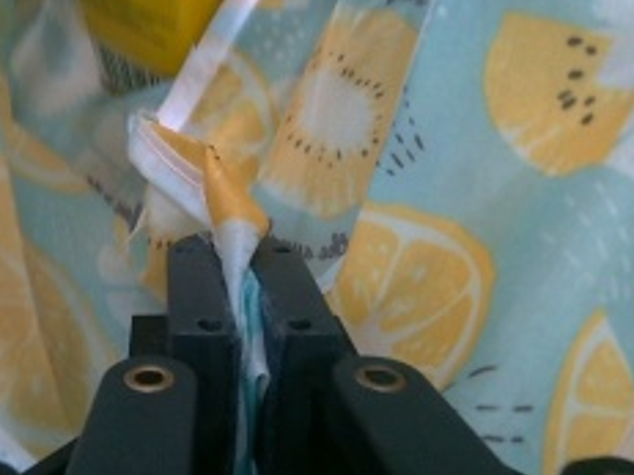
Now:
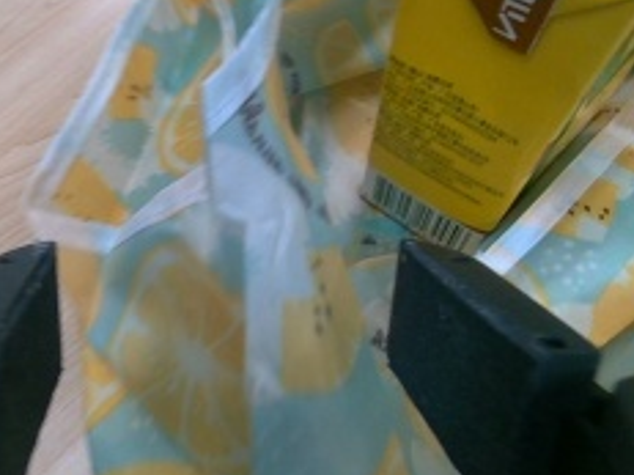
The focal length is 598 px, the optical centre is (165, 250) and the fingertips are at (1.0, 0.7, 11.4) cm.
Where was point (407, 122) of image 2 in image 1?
out of view
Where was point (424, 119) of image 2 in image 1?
out of view
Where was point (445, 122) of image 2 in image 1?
out of view
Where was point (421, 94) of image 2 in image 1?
out of view
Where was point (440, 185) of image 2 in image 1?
[134, 31]
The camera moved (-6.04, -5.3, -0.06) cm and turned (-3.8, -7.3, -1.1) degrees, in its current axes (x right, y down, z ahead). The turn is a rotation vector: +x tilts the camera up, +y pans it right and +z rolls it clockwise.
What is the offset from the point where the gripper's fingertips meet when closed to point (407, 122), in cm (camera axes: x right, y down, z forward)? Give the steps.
Same point in image 1: out of view, so can't triangulate
Depth ~ 15.0 cm
Right of the camera = (x - centre x) * depth / focal length = (407 - 165) * 15.0 / 598 = 6.1 cm
Down from the camera = (y - centre y) * depth / focal length = (122 - 250) * 15.0 / 598 = -3.2 cm
Offset = (right, down, depth) - fingertips = (6.1, -3.2, 15.0) - (1.0, 0.7, 11.4) = (5.1, -3.9, 3.6) cm
Between the fingers? no
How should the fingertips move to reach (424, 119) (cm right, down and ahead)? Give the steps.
Same point in image 1: out of view, so can't triangulate
Depth ~ 14.5 cm
Right of the camera = (x - centre x) * depth / focal length = (424 - 165) * 14.5 / 598 = 6.3 cm
Down from the camera = (y - centre y) * depth / focal length = (119 - 250) * 14.5 / 598 = -3.2 cm
Offset = (right, down, depth) - fingertips = (6.3, -3.2, 14.5) - (1.0, 0.7, 11.4) = (5.3, -3.9, 3.1) cm
Between the fingers? no
